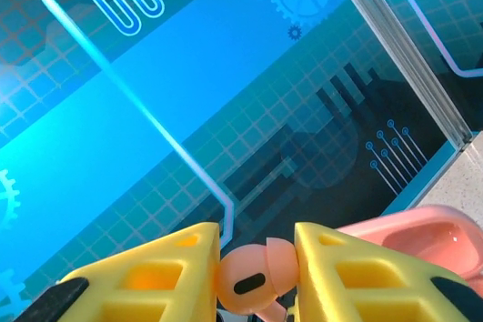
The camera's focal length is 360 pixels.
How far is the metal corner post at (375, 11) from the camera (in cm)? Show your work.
Actual span ≈ 5.4 cm
Edges: (365, 19), (386, 4)
Span in the image = √((386 - 365)² + (19 - 4)²) = 26 px
Depth = focal length × actual span / span in the image = 360 × 5.4 / 26 = 74.8 cm
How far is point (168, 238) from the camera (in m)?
0.080
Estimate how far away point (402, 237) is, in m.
0.107
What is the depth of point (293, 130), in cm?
73.2
